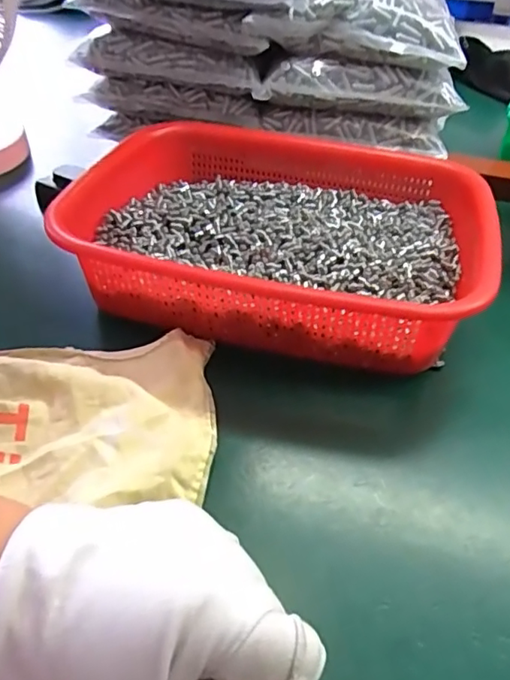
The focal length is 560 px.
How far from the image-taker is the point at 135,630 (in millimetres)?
191

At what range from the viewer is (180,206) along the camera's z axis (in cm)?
42.0

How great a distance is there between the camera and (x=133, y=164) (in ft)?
1.48

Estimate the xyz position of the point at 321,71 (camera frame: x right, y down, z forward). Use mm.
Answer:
(57, -234, 466)

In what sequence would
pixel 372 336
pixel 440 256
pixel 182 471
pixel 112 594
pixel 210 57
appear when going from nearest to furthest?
pixel 112 594, pixel 182 471, pixel 372 336, pixel 440 256, pixel 210 57

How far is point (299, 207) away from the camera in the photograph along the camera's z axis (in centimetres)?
43.4

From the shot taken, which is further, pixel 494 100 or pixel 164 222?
pixel 494 100

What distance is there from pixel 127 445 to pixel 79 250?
0.383 ft

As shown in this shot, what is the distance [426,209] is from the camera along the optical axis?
1.423 ft

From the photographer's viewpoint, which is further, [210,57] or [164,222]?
[210,57]

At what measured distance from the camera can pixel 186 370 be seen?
0.34m

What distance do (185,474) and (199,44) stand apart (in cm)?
38.0

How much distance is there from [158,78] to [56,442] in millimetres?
361

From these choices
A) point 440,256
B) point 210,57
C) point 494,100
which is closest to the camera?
point 440,256

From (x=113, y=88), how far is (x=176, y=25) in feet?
0.33

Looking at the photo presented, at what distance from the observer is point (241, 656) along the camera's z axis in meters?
0.19

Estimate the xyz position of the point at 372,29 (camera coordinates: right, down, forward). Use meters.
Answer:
(0.096, -0.254, 0.434)

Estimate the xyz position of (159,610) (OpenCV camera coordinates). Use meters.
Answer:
(-0.031, 0.088, 0.193)

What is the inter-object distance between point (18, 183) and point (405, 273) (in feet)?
1.28

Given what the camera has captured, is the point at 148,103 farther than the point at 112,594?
Yes

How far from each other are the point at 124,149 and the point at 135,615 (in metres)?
0.35

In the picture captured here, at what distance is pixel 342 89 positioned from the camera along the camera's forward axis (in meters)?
0.47

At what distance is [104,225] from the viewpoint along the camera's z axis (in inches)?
15.85
